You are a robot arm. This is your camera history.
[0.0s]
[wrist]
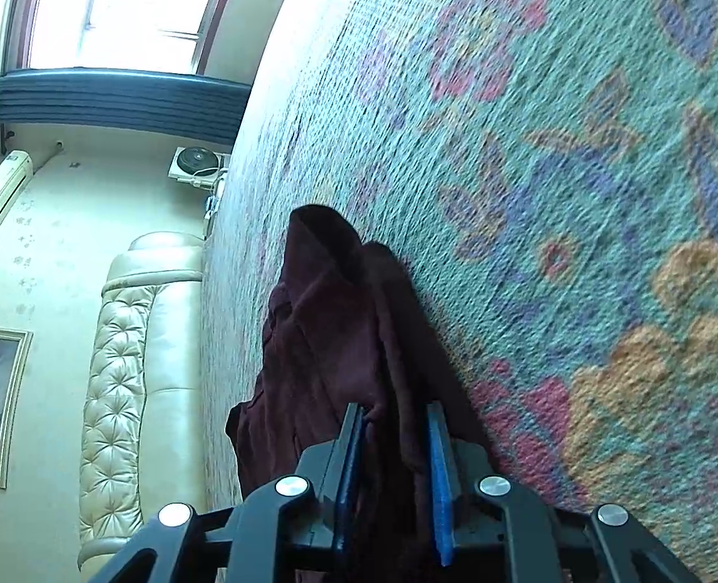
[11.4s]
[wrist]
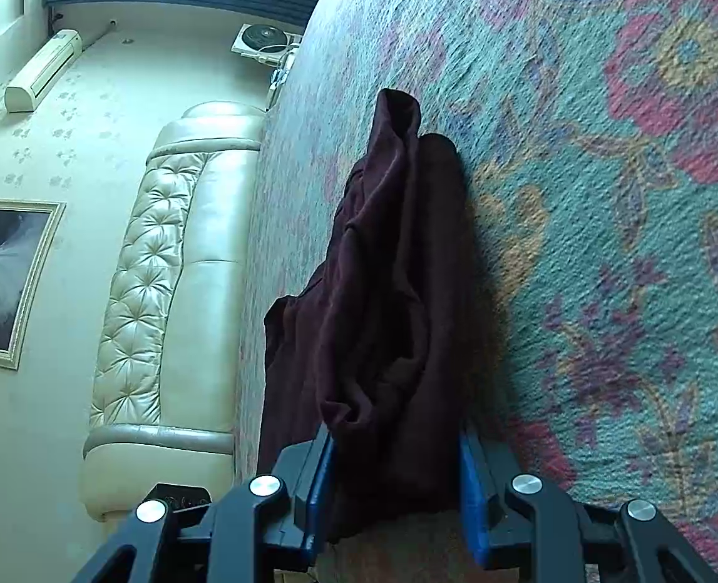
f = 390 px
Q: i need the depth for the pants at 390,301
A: Approx. 0.143 m
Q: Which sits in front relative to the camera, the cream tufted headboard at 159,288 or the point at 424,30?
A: The point at 424,30
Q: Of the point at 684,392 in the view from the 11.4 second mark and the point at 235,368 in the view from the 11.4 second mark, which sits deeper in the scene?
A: The point at 235,368 in the view from the 11.4 second mark
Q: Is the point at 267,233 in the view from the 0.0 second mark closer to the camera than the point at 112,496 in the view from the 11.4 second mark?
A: Yes
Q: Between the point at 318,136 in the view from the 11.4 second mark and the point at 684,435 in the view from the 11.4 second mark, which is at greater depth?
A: The point at 318,136 in the view from the 11.4 second mark
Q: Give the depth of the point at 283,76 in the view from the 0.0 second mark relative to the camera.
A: Approx. 0.673 m
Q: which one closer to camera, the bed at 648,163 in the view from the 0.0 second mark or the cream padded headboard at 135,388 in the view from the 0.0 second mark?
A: The bed
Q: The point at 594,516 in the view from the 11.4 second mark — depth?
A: Approx. 0.065 m
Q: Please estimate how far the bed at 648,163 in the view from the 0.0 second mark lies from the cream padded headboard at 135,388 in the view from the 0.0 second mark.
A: Approx. 1.814 m
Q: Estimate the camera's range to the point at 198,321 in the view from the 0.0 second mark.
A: Approx. 1.738 m
